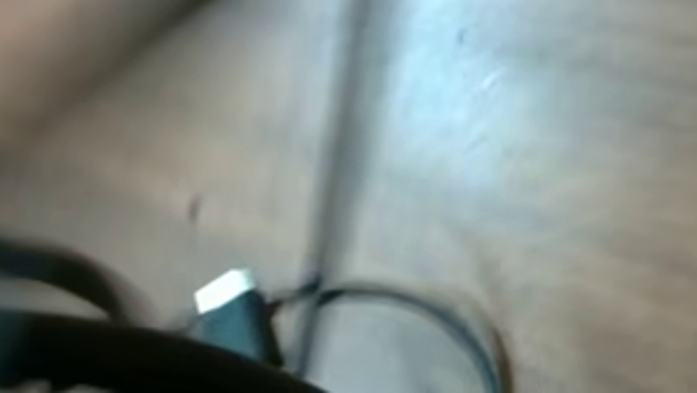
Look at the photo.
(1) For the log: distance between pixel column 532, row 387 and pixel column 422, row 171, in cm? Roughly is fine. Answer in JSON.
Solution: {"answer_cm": 10}
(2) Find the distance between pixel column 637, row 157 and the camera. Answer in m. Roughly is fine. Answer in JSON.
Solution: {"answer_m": 0.26}
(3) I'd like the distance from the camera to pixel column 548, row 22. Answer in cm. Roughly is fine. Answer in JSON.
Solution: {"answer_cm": 28}
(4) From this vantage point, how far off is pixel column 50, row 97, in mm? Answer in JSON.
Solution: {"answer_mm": 460}
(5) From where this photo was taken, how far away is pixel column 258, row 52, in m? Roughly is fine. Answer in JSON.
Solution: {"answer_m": 0.36}
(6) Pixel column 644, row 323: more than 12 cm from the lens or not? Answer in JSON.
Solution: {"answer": true}
